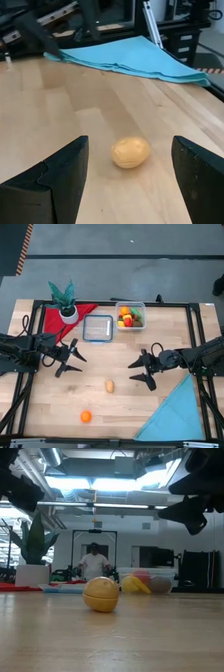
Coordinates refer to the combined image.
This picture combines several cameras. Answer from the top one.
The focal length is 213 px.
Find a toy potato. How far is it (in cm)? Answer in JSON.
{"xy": [130, 151], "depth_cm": 28.9}
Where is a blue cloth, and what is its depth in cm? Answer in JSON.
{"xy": [125, 57], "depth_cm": 56.7}
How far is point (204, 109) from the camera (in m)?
0.401
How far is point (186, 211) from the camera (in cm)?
25.1
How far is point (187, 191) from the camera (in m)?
0.087
